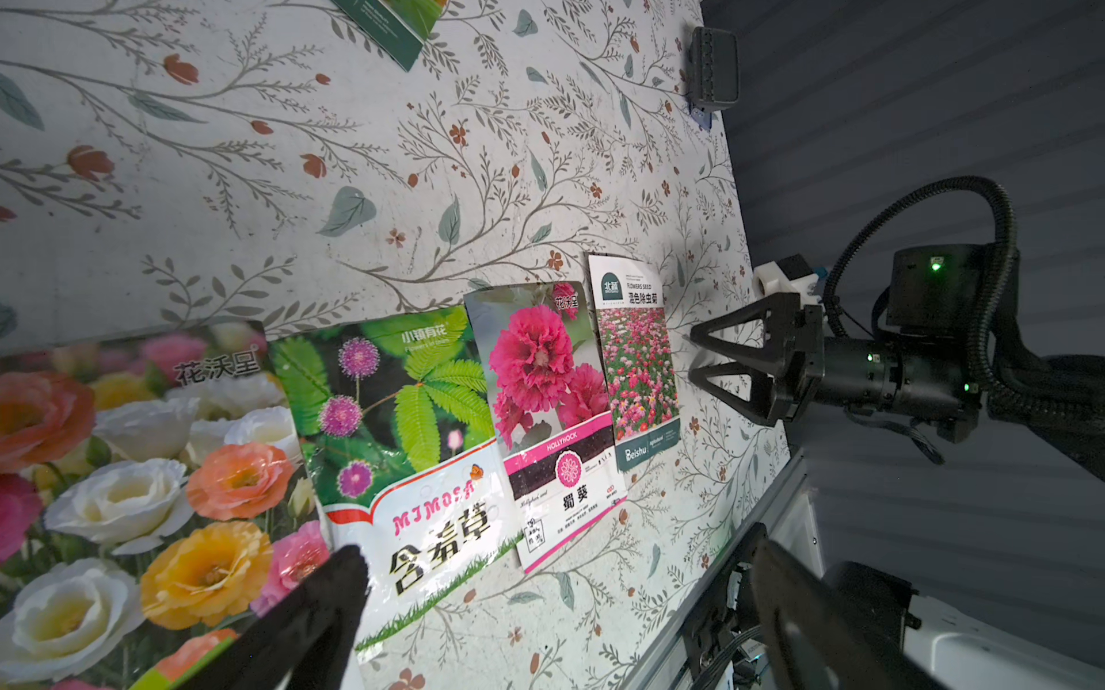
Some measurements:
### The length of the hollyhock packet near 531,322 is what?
6.9 inches

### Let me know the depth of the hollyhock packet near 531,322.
11.1 inches

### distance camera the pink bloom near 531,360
10.9 inches

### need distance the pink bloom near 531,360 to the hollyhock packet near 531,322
1.0 inches

